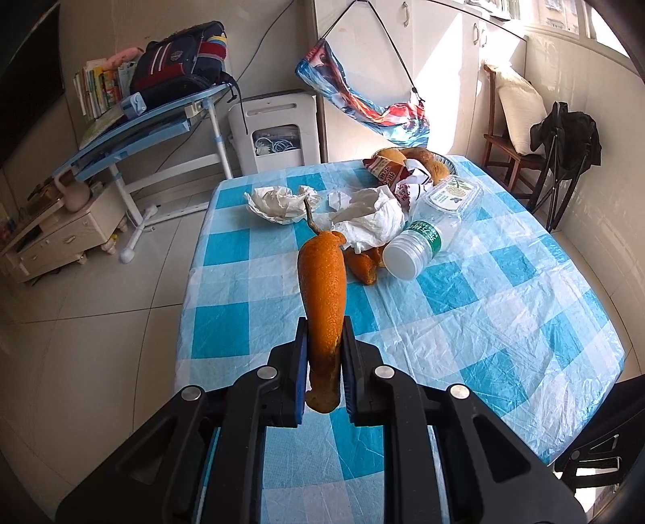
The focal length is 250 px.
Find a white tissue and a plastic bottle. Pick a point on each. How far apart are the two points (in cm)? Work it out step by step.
White tissue: at (276, 204), depth ≈ 27.9 cm
Plastic bottle: at (444, 210), depth ≈ 22.0 cm
Offset in the image plane ≈ 17.3 cm
Depth offset = 27.9 - 22.0 = 5.9 cm
Distance = √(offset in the image plane² + depth offset²) = √(17.3² + 5.9²) = 18.3 cm
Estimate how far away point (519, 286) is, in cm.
21.0
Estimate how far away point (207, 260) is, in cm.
26.9
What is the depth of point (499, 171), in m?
1.11
